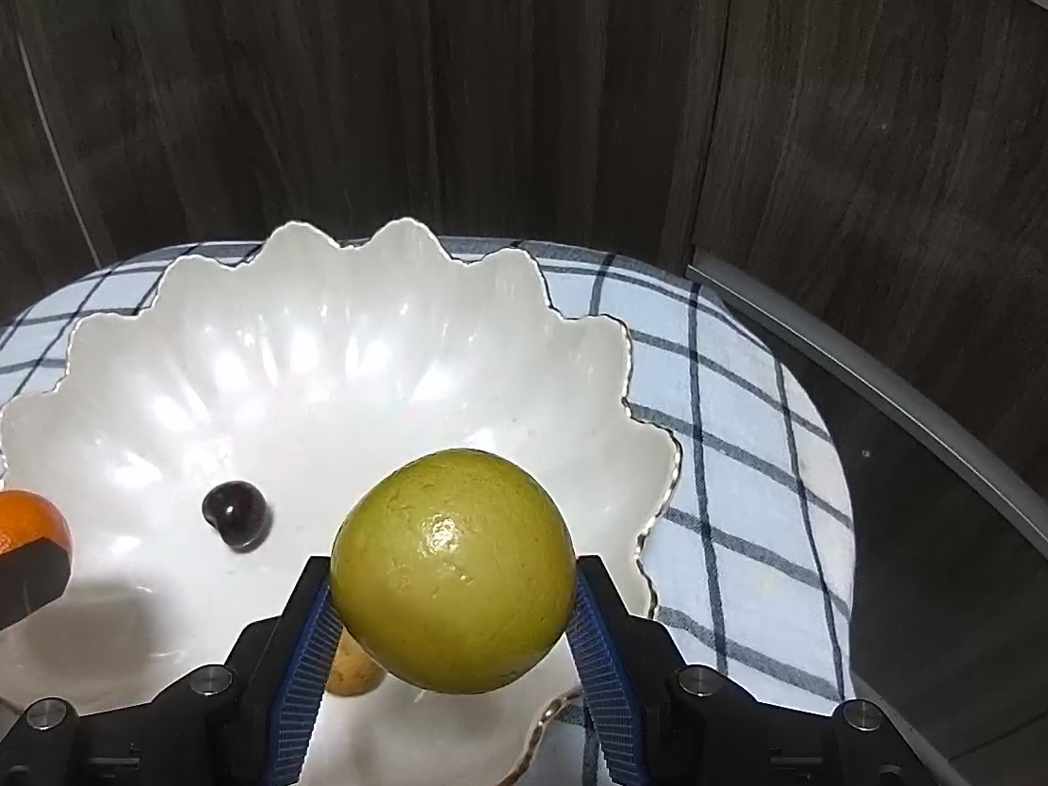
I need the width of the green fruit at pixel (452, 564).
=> ~1.7in
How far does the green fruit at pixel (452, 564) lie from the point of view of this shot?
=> ~3.6in
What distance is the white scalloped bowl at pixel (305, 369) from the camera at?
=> ~11.6in
